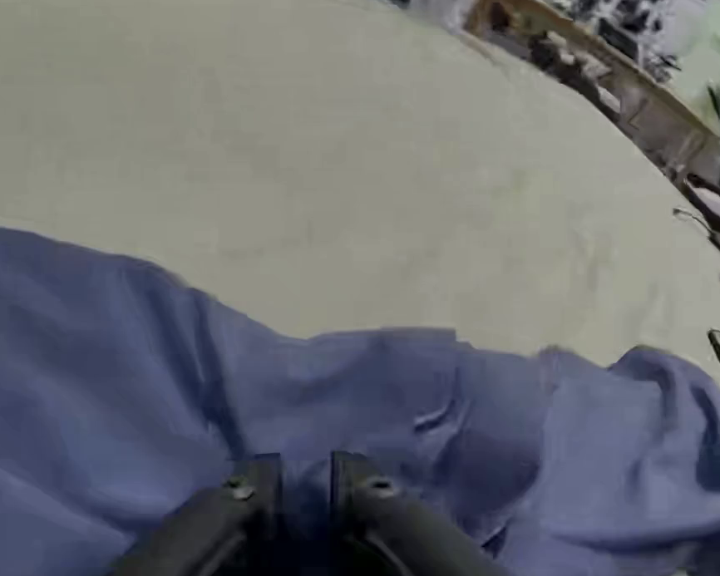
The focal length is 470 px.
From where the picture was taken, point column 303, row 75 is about 403 millimetres away.
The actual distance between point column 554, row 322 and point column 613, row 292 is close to 122 millimetres.
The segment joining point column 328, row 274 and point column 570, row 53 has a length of 5101 millimetres.
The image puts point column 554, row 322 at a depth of 309 millimetres.
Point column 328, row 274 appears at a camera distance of 241 millimetres.
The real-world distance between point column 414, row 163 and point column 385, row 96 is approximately 120 millimetres.
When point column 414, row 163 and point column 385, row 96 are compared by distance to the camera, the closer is point column 414, row 163.
